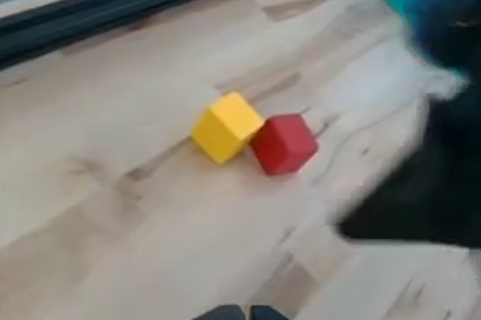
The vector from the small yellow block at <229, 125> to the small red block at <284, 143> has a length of 4 cm.
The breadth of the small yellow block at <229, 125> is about 4 cm.
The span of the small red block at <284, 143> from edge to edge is 4 cm.
